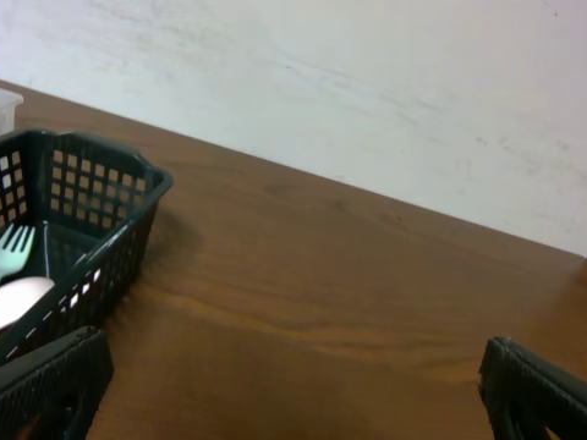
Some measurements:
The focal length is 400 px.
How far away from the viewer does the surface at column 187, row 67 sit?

Roughly 21.6 inches from the viewpoint.

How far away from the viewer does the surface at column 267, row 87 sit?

Roughly 22.2 inches from the viewpoint.

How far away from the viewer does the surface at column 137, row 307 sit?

Roughly 12.2 inches from the viewpoint.

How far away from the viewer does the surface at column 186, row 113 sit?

Roughly 23.0 inches from the viewpoint.

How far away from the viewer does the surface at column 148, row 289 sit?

Roughly 12.9 inches from the viewpoint.

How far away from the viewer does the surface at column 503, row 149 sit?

Roughly 23.7 inches from the viewpoint.

